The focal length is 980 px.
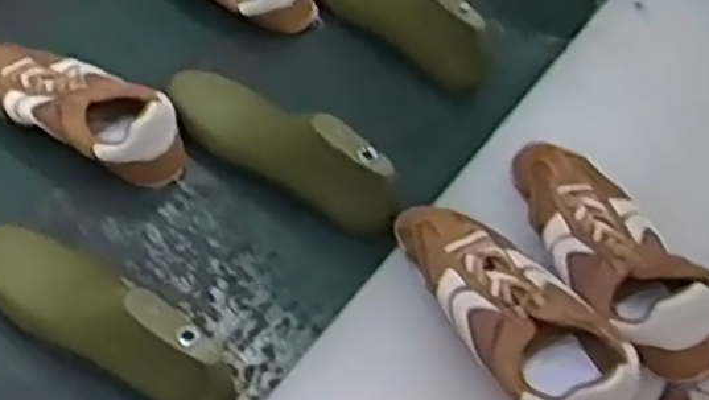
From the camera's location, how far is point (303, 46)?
108.3cm

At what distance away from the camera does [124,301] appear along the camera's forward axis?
728 millimetres

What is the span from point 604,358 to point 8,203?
53.6 cm

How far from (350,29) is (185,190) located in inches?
11.30

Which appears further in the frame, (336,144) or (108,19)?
(108,19)

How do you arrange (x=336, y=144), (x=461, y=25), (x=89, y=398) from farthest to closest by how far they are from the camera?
(x=461, y=25), (x=336, y=144), (x=89, y=398)

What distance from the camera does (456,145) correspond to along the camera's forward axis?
112.3 cm

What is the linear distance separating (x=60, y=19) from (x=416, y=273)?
0.530 metres

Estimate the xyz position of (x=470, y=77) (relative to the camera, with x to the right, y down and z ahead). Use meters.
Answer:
(0.125, -0.132, 1.067)

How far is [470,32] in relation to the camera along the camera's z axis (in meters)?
1.025

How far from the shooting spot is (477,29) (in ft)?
3.356

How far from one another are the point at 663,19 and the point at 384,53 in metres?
0.327

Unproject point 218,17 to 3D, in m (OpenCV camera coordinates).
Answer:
(-0.151, -0.203, 1.083)

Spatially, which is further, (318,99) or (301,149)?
(318,99)

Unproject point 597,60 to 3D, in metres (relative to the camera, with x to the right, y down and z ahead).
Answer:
(0.271, -0.156, 1.116)

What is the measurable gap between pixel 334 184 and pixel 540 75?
0.328m

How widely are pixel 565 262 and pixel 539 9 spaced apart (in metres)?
0.466

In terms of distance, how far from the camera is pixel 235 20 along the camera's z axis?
1.080 metres

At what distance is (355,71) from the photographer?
1091 mm

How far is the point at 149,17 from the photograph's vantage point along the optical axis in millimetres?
1089

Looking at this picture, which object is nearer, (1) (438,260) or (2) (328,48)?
(1) (438,260)

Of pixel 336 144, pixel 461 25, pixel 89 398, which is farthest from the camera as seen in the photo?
pixel 461 25

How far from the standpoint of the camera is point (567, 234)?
86.0cm
